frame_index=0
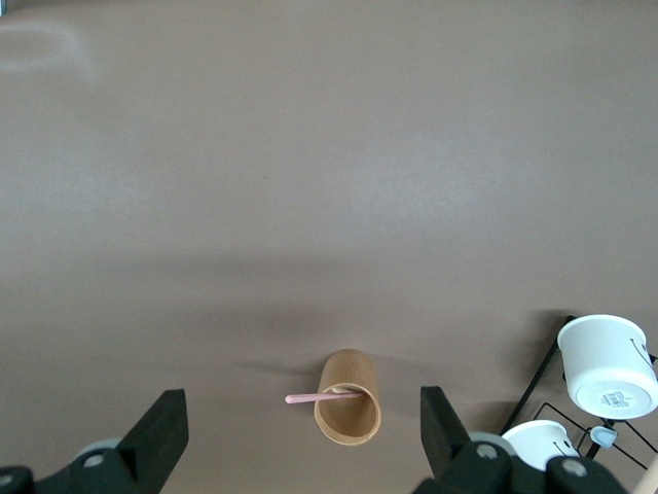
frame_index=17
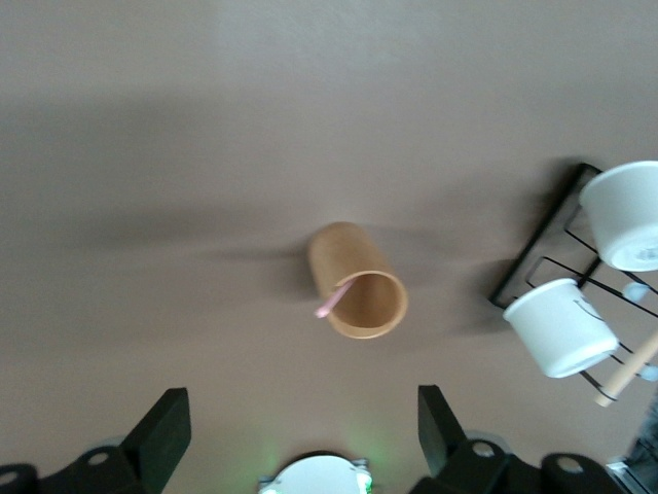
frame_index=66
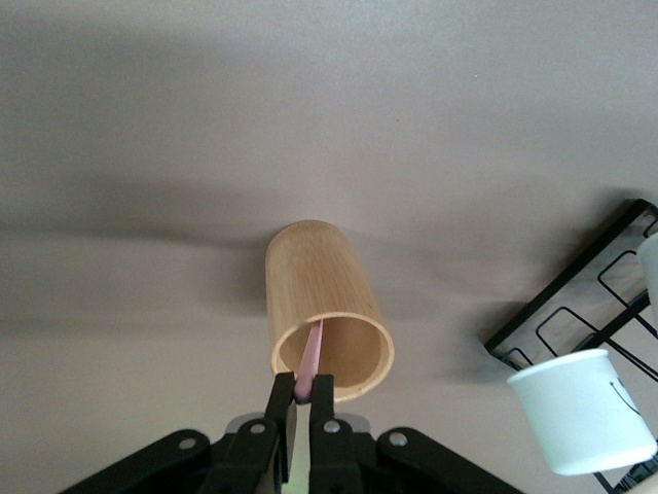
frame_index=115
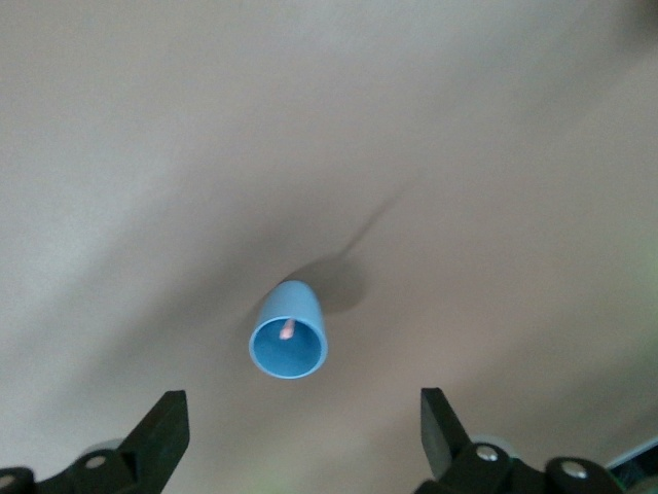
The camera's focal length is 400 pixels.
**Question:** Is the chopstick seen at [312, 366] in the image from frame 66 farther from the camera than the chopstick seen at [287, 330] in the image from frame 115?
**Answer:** no

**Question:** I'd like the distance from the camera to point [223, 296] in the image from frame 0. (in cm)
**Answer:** 60.7

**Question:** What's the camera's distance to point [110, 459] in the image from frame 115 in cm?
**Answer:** 10.4

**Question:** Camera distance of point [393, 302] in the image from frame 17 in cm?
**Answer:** 40.6

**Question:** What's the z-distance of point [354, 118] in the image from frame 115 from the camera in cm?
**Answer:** 42.2

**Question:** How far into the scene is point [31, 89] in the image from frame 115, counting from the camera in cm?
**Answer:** 39.5

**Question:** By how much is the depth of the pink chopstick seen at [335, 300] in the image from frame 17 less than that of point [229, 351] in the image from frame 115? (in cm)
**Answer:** 16.2

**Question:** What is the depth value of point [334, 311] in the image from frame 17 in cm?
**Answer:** 39.4

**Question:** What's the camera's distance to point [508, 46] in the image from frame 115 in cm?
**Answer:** 40.0

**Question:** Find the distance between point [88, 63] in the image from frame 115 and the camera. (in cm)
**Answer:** 38.8

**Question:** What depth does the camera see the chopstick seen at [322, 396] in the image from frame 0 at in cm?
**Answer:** 47.8

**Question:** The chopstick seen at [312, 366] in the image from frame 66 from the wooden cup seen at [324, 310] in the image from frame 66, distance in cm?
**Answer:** 7.0

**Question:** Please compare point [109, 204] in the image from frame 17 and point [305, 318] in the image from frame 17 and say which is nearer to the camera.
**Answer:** point [109, 204] in the image from frame 17

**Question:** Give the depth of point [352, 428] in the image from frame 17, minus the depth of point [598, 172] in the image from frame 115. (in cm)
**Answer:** 18.4

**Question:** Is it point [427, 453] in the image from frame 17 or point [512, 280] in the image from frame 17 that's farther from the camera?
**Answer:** point [512, 280] in the image from frame 17

